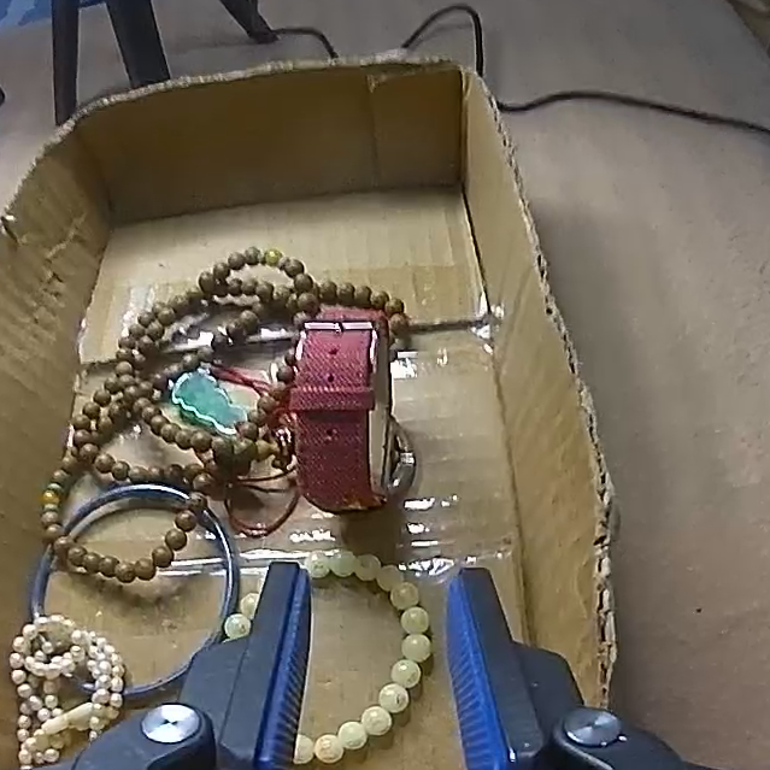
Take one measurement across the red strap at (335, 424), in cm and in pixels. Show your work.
Actual size ≈ 5.3 cm
Edge pixels: (333, 510), (339, 308)
Size in pixels = √((339 - 333)² + (510 - 308)²) = 202 px
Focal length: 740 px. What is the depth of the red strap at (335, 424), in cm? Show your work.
Distance = focal length × actual size / size in pixels = 740 × 5.3 / 202 = 19.4 cm
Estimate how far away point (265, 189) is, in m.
0.30
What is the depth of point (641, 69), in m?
0.35
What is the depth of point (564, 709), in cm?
8.9
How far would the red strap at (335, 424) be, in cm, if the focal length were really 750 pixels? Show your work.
Distance = focal length × actual size / size in pixels = 750 × 5.3 / 202 = 19.7 cm
